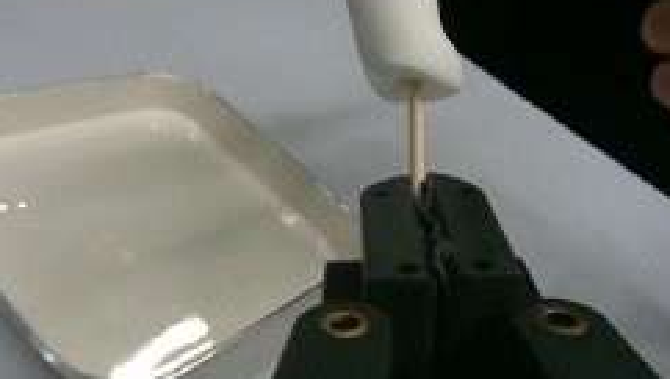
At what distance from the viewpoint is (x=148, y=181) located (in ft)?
0.911

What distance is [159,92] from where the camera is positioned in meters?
0.319

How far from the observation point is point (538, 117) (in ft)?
1.739

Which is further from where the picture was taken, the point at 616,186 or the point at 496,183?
the point at 616,186

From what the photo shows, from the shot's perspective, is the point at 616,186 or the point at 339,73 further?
the point at 616,186

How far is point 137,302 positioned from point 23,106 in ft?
0.356

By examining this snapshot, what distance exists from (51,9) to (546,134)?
1.250ft

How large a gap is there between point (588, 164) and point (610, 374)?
468 mm

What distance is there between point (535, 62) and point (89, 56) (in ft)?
1.868

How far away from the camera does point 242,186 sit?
0.300 metres

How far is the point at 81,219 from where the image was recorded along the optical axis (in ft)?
0.808

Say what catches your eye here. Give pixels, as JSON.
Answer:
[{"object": "skewer", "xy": [416, 145]}]

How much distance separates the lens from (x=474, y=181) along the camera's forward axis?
397 millimetres

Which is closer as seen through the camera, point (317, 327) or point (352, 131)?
point (317, 327)

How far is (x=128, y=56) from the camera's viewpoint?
0.355 metres

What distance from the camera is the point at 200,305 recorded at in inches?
9.25

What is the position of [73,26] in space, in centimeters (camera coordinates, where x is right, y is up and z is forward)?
(-15.1, 9.5, 35.7)

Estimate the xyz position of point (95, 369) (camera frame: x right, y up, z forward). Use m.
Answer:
(-0.079, -0.060, 0.200)
